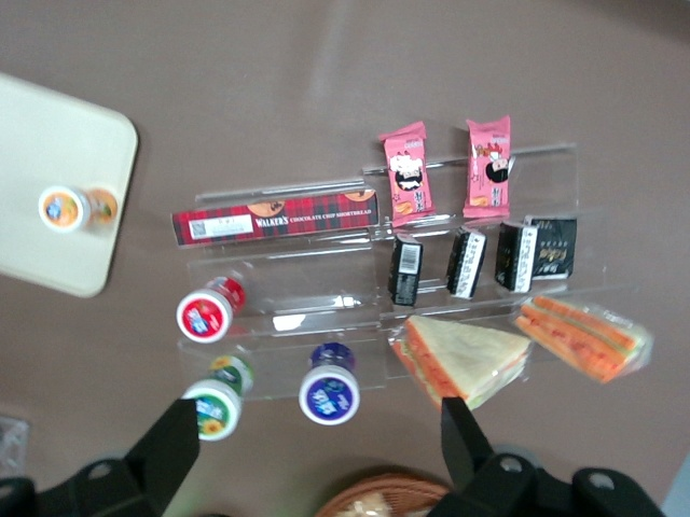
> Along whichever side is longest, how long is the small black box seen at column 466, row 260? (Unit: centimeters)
About 7.5cm, I think.
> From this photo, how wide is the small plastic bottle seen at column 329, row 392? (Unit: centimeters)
Best guess: 5.1cm.
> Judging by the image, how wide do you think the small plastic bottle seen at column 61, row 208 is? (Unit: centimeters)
It measures about 5.0cm.
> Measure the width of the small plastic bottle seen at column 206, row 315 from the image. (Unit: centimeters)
I'd say 5.1cm.
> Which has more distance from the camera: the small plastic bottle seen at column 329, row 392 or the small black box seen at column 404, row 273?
The small black box is deeper.
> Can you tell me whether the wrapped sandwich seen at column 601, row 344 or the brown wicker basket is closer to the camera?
Should be the wrapped sandwich.
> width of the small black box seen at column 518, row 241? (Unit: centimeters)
4.1cm
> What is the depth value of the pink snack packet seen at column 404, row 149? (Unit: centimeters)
50.9cm.
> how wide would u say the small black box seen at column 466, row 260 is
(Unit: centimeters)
Somewhere near 3.5cm.
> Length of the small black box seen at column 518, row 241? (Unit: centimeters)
About 7.5cm.
